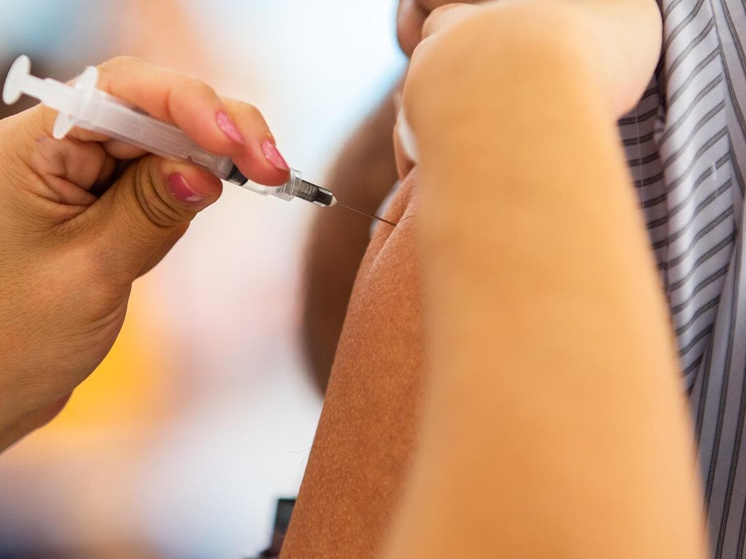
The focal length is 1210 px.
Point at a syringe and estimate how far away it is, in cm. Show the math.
Pixel: (140, 129)
Opposite edges: (10, 75), (356, 210)
Size in pixels = √((356 - 10)² + (210 - 75)²) = 371 px
Real size ≈ 10.5 cm
Depth = focal length · real size / size in pixels = 1210 · 10.5 / 371 = 34.2 cm
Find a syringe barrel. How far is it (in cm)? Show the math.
Pixel: (144, 131)
Opposite edges: (80, 103), (231, 169)
Size in pixels = √((231 - 80)² + (169 - 103)²) = 165 px
Real size ≈ 4.7 cm
Depth = focal length · real size / size in pixels = 1210 · 4.7 / 165 = 34.5 cm
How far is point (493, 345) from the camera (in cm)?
22.7
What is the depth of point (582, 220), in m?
0.231
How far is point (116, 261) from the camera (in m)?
0.387
